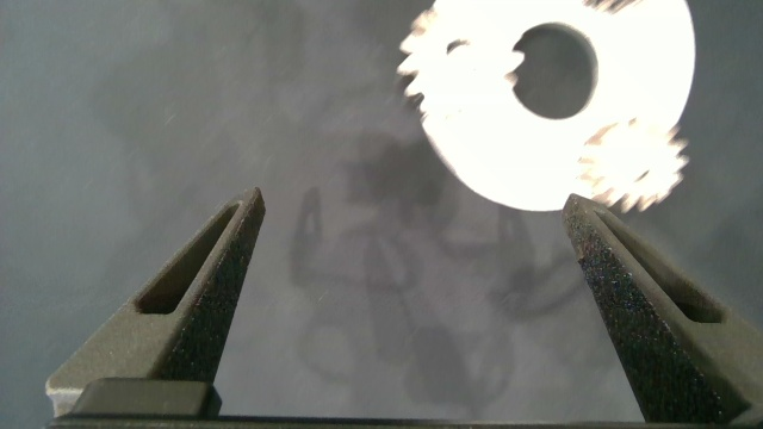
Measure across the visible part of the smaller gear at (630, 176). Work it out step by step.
Physical size ≈ 4.2 cm
Edge pixels: (623, 211), (641, 122)
Size in the image = √((641 − 623)² + (211 − 122)²) = 91 px
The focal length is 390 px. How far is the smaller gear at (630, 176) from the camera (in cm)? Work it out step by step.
Depth = focal length × physical size / size in the image = 390 × 4.2 / 91 = 18.0 cm
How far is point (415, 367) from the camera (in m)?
0.23
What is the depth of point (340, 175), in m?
0.21
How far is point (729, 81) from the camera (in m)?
0.20
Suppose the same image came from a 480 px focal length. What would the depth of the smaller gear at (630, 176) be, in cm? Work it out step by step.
Depth = focal length × physical size / size in the image = 480 × 4.2 / 91 = 22.2 cm
